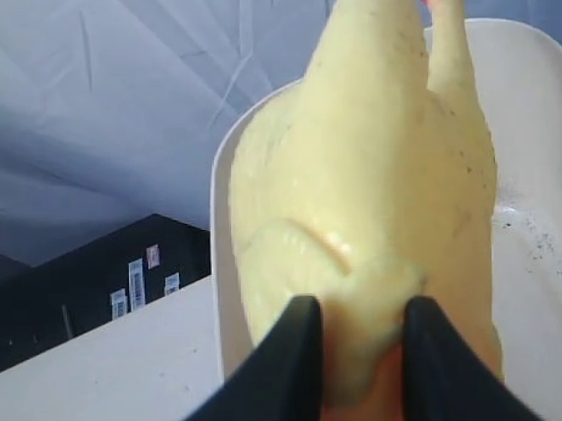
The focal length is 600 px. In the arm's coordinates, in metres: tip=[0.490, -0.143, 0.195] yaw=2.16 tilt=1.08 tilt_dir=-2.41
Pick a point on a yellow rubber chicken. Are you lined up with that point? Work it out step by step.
Yellow rubber chicken: at (372, 194)
Where the gripper would land if lowered straight down: (366, 339)
Error right in the picture ≈ 0.007 m
Error up in the picture ≈ 0.017 m
Picture right, in the arm's axes = (cos(yaw), sin(yaw)) = (cos(2.16), sin(2.16)) = (-0.556, 0.831)
Picture up, in the arm's axes = (-sin(yaw), cos(yaw)) = (-0.831, -0.556)
Move = error right * picture right + error up * picture up = 0.007 * (-0.556, 0.831) + 0.017 * (-0.831, -0.556) = (-0.018, -0.004) m
New position = tip + move = (0.490, -0.143) + (-0.018, -0.004) = (0.472, -0.147) m
Distance to move = sqrt((-0.018)^2 + (-0.004)^2) = 0.018 m
Lined up (within 0.02 m)? 0.018 < 0.02, so yes
